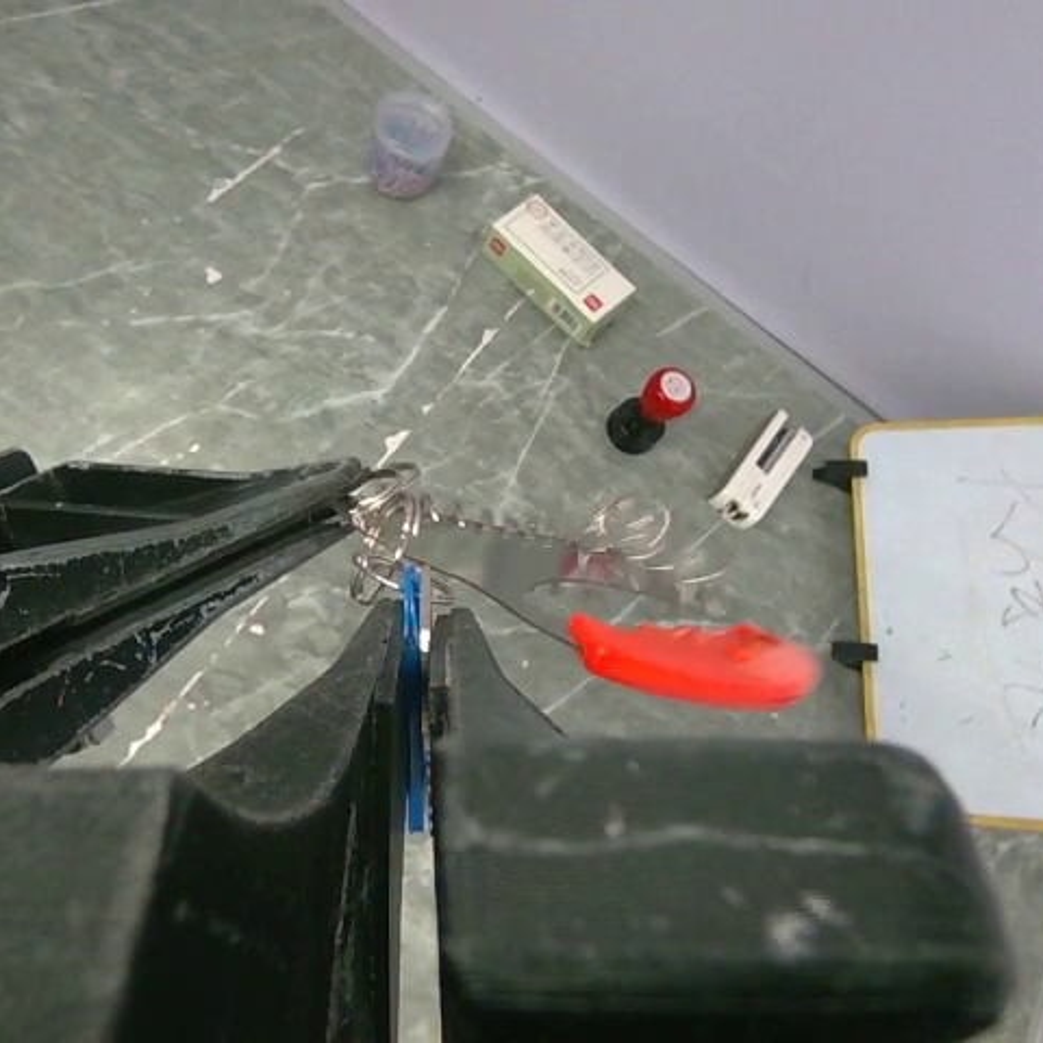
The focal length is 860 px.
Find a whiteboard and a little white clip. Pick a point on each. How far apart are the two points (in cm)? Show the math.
Whiteboard: pixel (1000, 526), depth ≈ 62.4 cm
Little white clip: pixel (778, 450), depth ≈ 66.0 cm
Offset across the image ≈ 16.3 cm
Depth offset = 66.0 - 62.4 = 3.6 cm
Total distance = √(offset across the image² + depth offset²) = √(16.3² + 3.6²) = 16.7 cm
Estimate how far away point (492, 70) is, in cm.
70.8
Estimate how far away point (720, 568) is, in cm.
64.2
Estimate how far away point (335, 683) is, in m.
0.11
